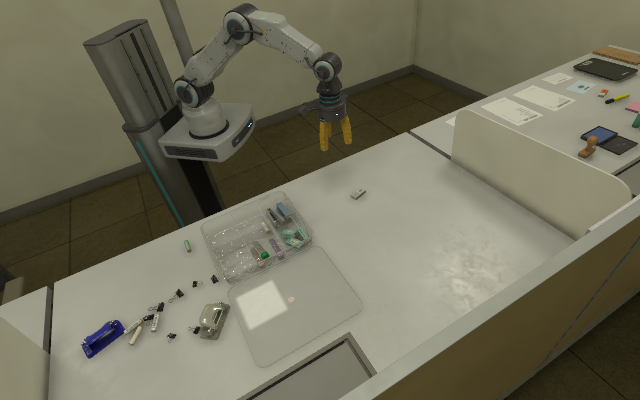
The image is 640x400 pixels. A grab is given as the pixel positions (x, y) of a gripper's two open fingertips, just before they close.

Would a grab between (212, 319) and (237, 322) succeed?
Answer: No

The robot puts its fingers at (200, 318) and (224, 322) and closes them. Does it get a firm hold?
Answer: Yes

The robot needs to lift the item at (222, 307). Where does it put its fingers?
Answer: [[197, 321], [225, 324]]

